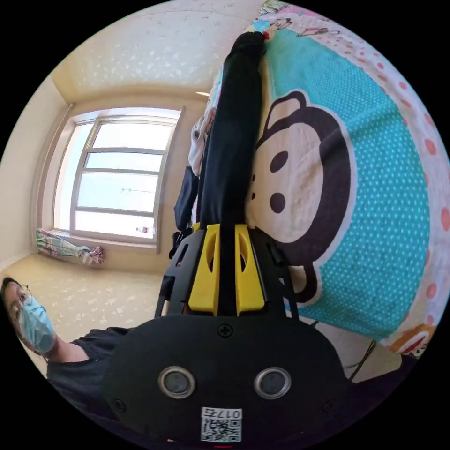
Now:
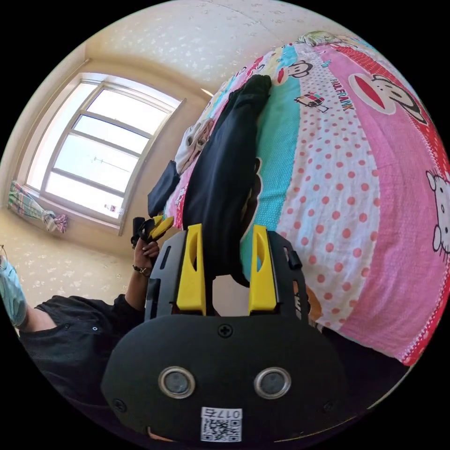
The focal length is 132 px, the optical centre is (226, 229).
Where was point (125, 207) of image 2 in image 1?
[157, 225]
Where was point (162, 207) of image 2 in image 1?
[189, 217]
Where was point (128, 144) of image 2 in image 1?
[144, 165]
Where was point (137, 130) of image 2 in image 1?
[148, 150]
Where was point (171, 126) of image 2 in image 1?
[179, 135]
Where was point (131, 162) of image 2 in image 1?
[151, 182]
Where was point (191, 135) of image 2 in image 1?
[197, 130]
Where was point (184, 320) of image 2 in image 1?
on the gripper
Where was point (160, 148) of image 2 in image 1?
[175, 160]
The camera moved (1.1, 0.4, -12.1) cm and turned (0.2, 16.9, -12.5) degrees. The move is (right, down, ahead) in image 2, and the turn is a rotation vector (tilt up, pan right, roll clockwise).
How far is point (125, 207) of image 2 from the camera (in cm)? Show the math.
Match in image 1: (157, 225)
Lens distortion: too large to triangulate
Depth by eye ≈ 122.2 cm
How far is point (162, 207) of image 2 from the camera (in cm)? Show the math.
Match in image 1: (189, 217)
Lens distortion: too large to triangulate
Depth by eye ≈ 75.3 cm
